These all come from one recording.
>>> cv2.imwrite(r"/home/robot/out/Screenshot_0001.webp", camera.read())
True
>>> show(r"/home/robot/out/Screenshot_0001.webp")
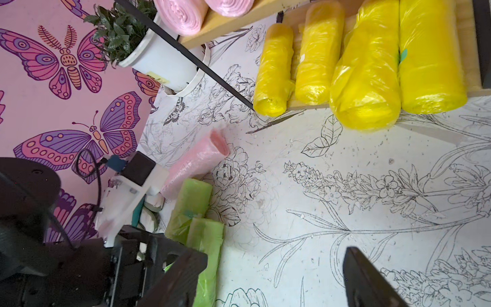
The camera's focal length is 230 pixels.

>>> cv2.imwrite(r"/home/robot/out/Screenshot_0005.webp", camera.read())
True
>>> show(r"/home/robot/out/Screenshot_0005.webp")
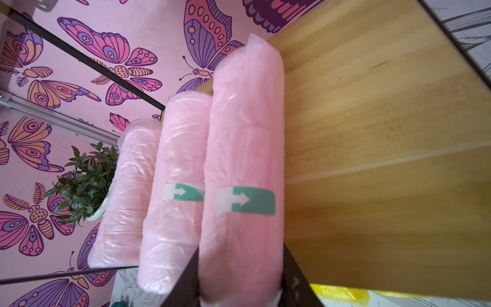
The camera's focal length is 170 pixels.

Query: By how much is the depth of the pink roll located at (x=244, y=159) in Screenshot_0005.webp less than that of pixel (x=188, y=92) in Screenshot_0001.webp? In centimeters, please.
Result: 49.2 centimetres
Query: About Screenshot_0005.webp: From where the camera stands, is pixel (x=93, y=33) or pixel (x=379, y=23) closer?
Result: pixel (x=379, y=23)
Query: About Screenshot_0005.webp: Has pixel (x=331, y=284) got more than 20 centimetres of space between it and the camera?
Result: no
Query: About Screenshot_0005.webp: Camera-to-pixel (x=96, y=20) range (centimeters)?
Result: 33.4 centimetres
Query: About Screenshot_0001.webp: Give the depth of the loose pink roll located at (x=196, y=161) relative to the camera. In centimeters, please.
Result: 39.6 centimetres
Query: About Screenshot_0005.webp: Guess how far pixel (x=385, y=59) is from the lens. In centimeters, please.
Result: 10.7 centimetres
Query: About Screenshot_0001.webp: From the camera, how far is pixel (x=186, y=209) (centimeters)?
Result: 36.7 centimetres
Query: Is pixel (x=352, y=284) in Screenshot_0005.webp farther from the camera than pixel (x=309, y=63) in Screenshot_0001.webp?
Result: no
